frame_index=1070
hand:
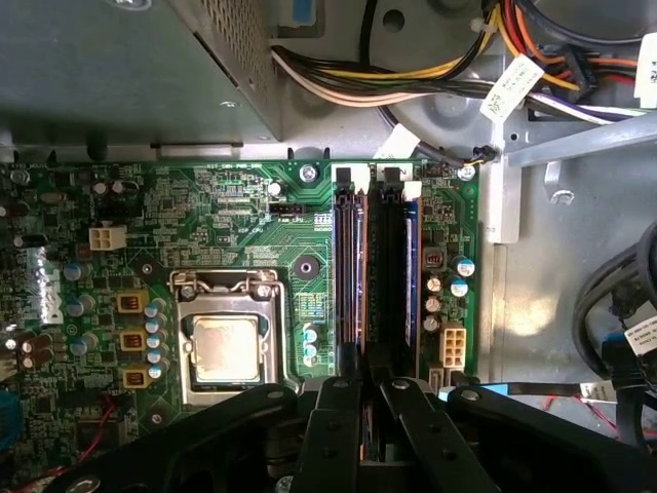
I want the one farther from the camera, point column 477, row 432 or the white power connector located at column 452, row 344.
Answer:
Between the white power connector located at column 452, row 344 and point column 477, row 432, the one that lies farther from the camera is the white power connector located at column 452, row 344.
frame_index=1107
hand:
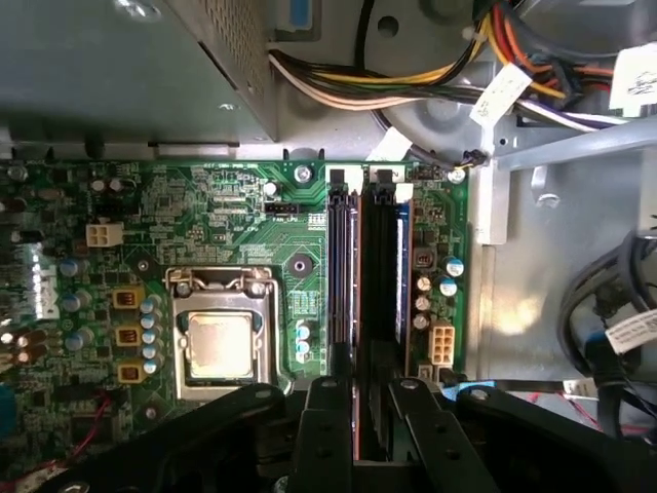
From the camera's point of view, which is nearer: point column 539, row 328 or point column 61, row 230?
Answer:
Out of point column 539, row 328 and point column 61, row 230, closest to the camera is point column 61, row 230.
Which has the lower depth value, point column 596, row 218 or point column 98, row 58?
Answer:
Point column 596, row 218 and point column 98, row 58 differ in depth, and the closer of them is point column 98, row 58.
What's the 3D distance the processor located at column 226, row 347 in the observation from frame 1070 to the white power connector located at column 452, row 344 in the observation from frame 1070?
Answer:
Going straight from the processor located at column 226, row 347 in the observation from frame 1070 to the white power connector located at column 452, row 344 in the observation from frame 1070 covers 104 millimeters.
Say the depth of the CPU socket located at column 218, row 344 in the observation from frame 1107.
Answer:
The depth at the CPU socket located at column 218, row 344 in the observation from frame 1107 is 194 millimeters.
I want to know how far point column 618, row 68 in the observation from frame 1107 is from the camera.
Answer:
The distance between the lens and point column 618, row 68 in the observation from frame 1107 is 96 millimeters.
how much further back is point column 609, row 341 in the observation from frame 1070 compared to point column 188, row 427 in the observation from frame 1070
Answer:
With point column 188, row 427 in the observation from frame 1070 set to zero depth, point column 609, row 341 in the observation from frame 1070 sits at 114 millimeters.
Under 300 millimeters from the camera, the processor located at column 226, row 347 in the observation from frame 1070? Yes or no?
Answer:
Yes.
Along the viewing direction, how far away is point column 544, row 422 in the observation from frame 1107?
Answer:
The range from the camera to point column 544, row 422 in the observation from frame 1107 is 92 millimeters.
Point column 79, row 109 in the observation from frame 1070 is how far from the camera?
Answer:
The photo places point column 79, row 109 in the observation from frame 1070 at a depth of 122 millimeters.
